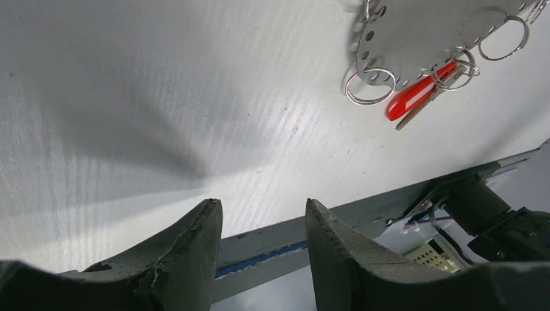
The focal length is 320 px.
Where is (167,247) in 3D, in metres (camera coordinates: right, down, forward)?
(-0.029, 0.025, 0.084)

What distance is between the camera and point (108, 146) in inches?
3.86

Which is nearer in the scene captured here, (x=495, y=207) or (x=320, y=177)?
(x=320, y=177)

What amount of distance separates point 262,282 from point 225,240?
0.450 ft

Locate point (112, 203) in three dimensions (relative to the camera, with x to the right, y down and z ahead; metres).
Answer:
(-0.060, 0.018, 0.116)

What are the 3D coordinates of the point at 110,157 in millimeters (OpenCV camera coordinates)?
(-53, 1, 101)

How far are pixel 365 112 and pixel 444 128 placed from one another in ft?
0.437

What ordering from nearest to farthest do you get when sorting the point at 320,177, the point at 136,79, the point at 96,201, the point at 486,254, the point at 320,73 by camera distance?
the point at 136,79 < the point at 96,201 < the point at 320,73 < the point at 320,177 < the point at 486,254

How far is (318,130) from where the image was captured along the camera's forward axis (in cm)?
16.2

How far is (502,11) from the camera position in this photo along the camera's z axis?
0.173 meters

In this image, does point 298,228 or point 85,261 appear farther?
point 298,228

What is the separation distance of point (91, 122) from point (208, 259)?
0.061 m

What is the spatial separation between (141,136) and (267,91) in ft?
0.157

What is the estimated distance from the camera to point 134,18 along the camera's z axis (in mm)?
78

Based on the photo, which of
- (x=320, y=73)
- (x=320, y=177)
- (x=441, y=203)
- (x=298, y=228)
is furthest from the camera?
(x=441, y=203)

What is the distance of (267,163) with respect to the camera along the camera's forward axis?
15.5cm

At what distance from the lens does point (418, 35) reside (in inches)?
5.92

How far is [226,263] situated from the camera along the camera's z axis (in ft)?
0.741

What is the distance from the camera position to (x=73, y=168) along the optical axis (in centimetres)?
9.6

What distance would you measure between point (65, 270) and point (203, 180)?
6.7cm

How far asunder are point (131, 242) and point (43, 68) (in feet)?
0.289

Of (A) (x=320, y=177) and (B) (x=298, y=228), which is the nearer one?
(A) (x=320, y=177)

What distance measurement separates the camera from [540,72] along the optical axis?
1.018 ft
